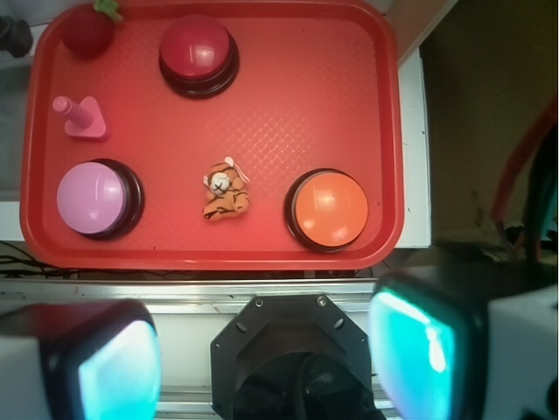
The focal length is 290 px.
pixel of the tiger = [226, 189]
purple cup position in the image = Not visible
orange button pixel = [330, 207]
